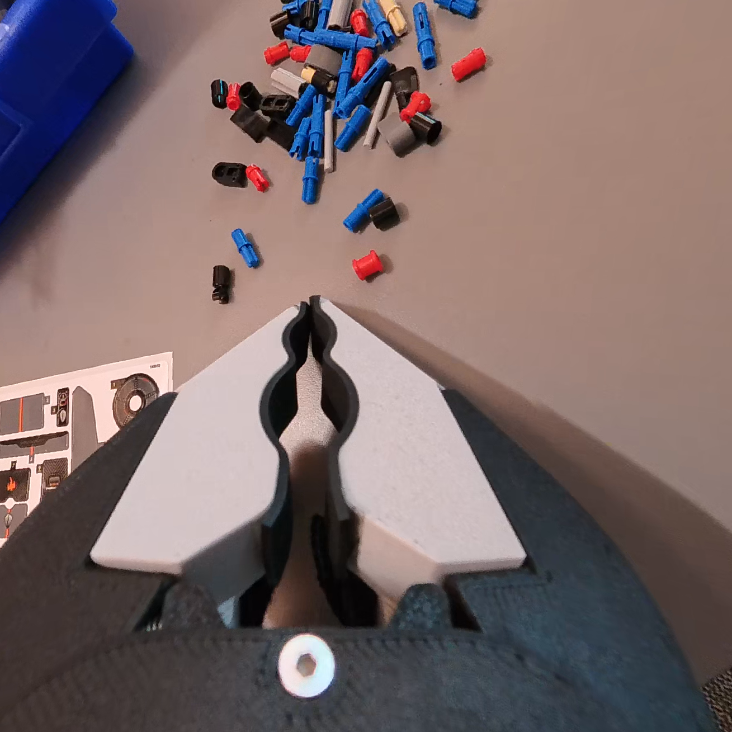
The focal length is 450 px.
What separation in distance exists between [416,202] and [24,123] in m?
0.178

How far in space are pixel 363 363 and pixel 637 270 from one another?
7.7 cm

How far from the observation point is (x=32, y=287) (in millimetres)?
203

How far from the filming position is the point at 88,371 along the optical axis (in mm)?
181

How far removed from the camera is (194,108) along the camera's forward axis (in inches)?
7.40

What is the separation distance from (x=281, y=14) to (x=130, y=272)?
0.122 m

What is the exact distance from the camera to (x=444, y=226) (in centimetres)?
14.4

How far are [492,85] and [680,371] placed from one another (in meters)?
0.101

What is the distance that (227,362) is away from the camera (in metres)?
0.101

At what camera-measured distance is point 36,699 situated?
4.4cm

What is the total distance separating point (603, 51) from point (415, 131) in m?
0.055

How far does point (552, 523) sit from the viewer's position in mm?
74

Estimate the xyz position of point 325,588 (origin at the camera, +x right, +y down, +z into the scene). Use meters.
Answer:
(-0.014, 0.066, 0.136)

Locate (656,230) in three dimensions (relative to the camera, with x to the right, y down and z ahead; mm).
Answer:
(73, -36, 126)

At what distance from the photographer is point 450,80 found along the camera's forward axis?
152 millimetres

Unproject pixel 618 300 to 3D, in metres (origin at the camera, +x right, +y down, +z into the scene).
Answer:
(0.064, -0.018, 0.126)

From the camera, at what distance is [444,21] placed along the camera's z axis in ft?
0.512
